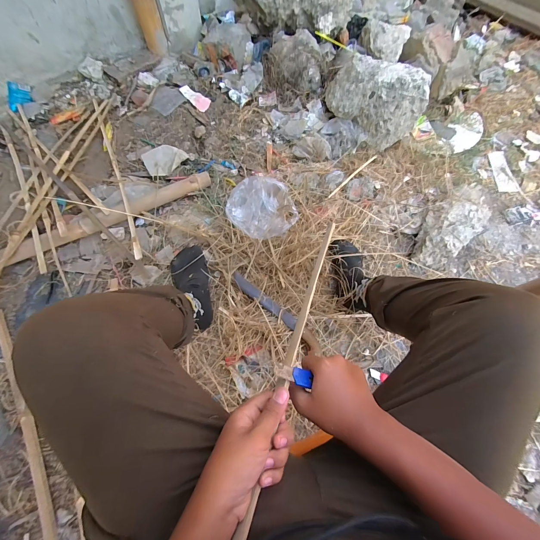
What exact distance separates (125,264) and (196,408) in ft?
1.97

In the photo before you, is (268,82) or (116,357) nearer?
(116,357)

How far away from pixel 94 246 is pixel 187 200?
0.32m

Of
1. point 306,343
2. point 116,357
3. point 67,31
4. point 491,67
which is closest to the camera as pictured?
point 116,357

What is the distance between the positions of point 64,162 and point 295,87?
0.88 meters

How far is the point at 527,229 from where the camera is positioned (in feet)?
2.98

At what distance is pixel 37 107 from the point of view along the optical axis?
39.16 inches

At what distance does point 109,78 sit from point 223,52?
0.47m

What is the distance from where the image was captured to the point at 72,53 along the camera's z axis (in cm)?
97.7

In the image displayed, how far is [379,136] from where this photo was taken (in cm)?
94.7

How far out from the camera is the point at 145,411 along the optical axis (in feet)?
0.95

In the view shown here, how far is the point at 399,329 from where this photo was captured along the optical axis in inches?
19.37

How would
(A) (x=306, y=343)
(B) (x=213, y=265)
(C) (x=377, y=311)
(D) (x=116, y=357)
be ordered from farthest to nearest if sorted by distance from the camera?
1. (B) (x=213, y=265)
2. (A) (x=306, y=343)
3. (C) (x=377, y=311)
4. (D) (x=116, y=357)

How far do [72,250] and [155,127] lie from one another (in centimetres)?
55.0

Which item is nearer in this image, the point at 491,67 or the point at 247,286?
the point at 247,286

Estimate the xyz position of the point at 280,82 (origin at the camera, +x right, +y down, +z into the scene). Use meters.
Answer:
(0.042, -0.749, 1.034)

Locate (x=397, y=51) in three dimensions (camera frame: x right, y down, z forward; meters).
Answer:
(0.497, -0.853, 1.008)

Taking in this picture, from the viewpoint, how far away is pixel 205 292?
69.2 centimetres

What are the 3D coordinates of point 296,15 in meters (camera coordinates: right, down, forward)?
(0.101, -0.987, 1.005)

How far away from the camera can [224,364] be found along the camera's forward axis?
678 mm

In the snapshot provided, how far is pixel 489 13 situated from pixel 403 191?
1.12 metres

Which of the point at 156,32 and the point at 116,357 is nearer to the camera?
the point at 116,357

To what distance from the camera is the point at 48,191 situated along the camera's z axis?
2.680 ft
